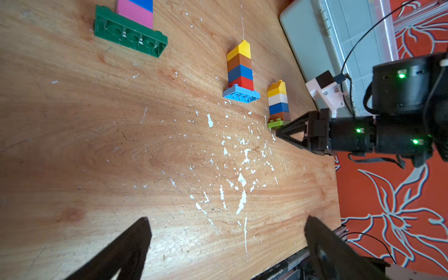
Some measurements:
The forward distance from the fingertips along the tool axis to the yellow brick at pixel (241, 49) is 24.3 cm.
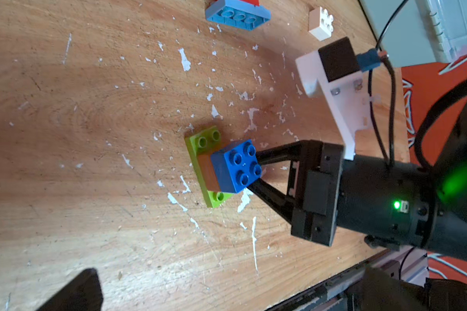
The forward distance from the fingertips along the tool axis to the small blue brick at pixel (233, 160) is 11.7 cm.
